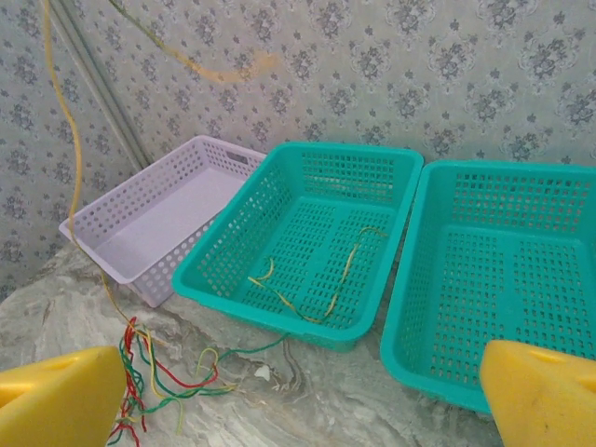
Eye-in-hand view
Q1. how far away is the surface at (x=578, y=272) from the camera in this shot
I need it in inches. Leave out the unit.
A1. 18.9

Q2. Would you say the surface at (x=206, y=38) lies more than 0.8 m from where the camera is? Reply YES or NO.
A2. NO

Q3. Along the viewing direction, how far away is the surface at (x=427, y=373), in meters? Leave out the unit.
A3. 0.419

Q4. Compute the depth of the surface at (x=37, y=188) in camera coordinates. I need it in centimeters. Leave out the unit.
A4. 72.9

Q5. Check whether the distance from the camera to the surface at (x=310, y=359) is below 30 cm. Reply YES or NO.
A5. NO

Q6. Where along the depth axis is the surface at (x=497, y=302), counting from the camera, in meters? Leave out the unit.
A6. 0.468

